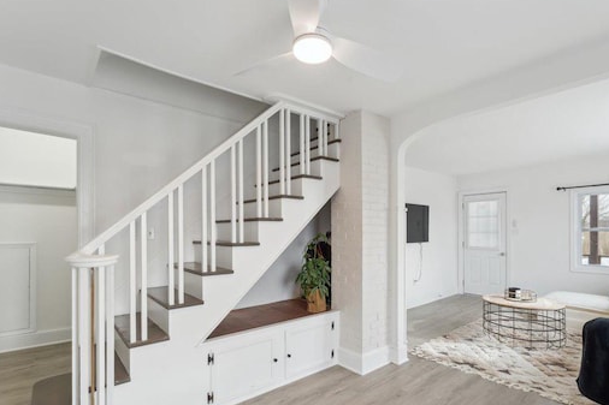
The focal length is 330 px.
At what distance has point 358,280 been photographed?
312 centimetres

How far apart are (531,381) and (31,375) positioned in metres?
4.44

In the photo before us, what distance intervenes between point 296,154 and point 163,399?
2.65 m

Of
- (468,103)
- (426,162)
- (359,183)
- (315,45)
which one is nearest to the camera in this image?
(315,45)

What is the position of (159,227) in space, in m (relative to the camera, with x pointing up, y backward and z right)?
(-0.24, -3.19, -1.34)

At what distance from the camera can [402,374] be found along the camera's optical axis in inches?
117

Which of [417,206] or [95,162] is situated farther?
[417,206]

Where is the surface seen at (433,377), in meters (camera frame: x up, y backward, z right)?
(-1.60, -2.88, 1.18)

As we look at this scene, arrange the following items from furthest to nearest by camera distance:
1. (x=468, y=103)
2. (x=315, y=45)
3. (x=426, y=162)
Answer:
(x=426, y=162) > (x=468, y=103) > (x=315, y=45)

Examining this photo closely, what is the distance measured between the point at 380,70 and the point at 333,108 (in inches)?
55.8

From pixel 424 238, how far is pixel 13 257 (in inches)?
220

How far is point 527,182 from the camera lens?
5736 millimetres

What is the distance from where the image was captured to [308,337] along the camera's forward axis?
3034 mm

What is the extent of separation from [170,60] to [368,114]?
1.78 meters

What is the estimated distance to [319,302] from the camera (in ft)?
10.6

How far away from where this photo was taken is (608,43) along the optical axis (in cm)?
198

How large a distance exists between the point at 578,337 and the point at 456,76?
3.65 metres

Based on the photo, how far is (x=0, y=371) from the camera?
10.3ft

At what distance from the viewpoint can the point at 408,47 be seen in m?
2.15

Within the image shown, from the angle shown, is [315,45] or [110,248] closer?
[315,45]

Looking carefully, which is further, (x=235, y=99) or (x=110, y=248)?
(x=235, y=99)

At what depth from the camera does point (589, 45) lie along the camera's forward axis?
2.03 meters

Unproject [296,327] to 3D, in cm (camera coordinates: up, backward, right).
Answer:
(-113, -295, -6)
